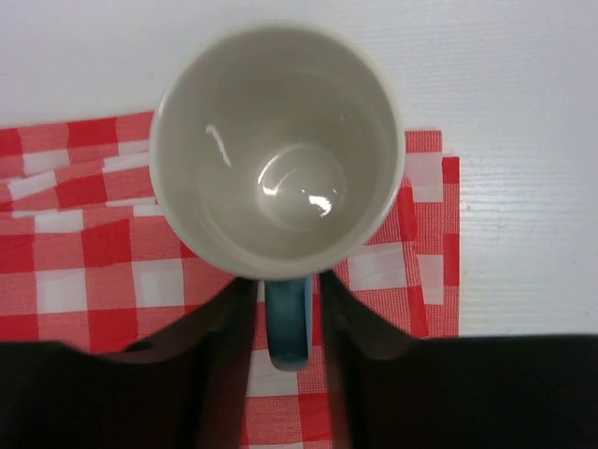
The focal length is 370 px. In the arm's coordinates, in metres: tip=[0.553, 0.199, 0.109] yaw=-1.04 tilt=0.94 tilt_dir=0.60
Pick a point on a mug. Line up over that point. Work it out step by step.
Mug: at (277, 206)
Going straight down, the gripper lands at: (287, 275)
Offset right in the image: about -0.008 m
Offset up in the image: about 0.031 m
Image right, in the arm's axes = (cos(yaw), sin(yaw)) = (cos(-1.04), sin(-1.04)) = (0.506, -0.862)
Image up, in the arm's axes = (-sin(yaw), cos(yaw)) = (0.862, 0.506)
Move = offset right * image right + offset up * image up = -0.008 * (0.506, -0.862) + 0.031 * (0.862, 0.506) = (0.023, 0.023) m
Target = tip + move = (0.553, 0.199) + (0.023, 0.023) = (0.576, 0.222) m
Distance to move = sqrt(0.023^2 + 0.023^2) = 0.033 m
Lined up to begin with (within 0.02 m)? 0.033 >= 0.02, so no
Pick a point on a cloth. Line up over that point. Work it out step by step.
Cloth: at (98, 273)
Going straight down, the gripper lands at: (287, 275)
Offset right in the image: about -0.126 m
Offset up in the image: about -0.003 m
Image right, in the arm's axes = (cos(yaw), sin(yaw)) = (cos(-1.04), sin(-1.04)) = (0.506, -0.862)
Image up, in the arm's axes = (-sin(yaw), cos(yaw)) = (0.862, 0.506)
Move = offset right * image right + offset up * image up = -0.126 * (0.506, -0.862) + (-0.003) * (0.862, 0.506) = (-0.066, 0.107) m
Target = tip + move = (0.553, 0.199) + (-0.066, 0.107) = (0.487, 0.306) m
Distance to move = sqrt((-0.066)^2 + 0.107^2) = 0.126 m
Lined up to begin with (within 0.02 m)? 0.126 >= 0.02, so no
